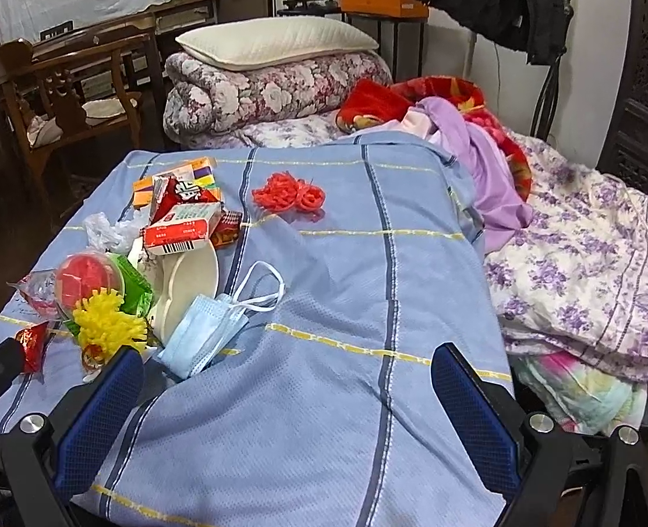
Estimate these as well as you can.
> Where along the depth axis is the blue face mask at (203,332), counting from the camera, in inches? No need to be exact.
About 10 in.
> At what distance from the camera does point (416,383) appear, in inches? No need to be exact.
About 11 in.
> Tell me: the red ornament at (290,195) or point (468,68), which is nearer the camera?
The red ornament at (290,195).
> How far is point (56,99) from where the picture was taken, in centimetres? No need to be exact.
About 77 cm.
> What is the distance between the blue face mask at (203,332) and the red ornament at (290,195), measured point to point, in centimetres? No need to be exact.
About 21 cm.
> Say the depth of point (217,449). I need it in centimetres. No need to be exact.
About 21 cm.
